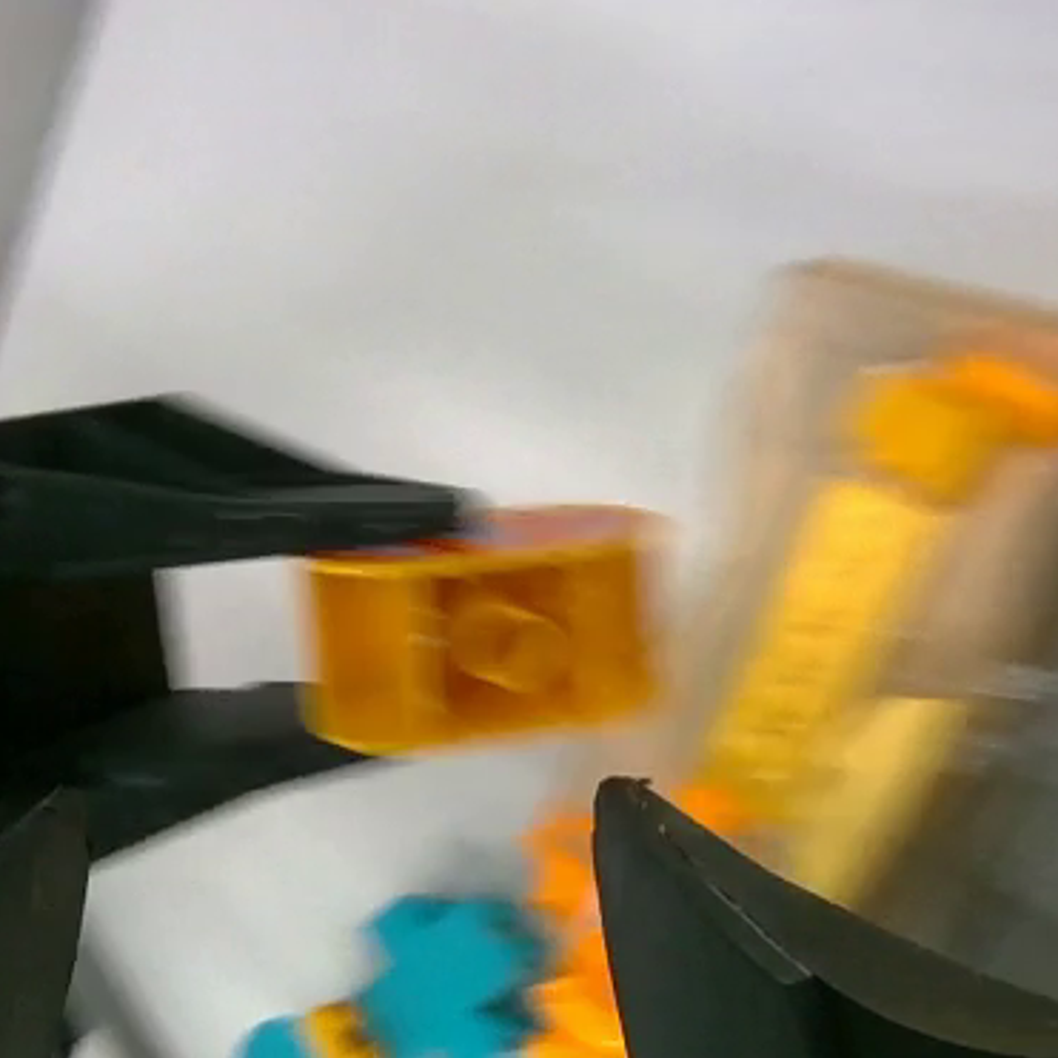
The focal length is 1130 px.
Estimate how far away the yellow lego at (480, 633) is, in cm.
18.7
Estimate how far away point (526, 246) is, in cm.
39.8
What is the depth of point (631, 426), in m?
0.364
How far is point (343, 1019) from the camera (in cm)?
37.9
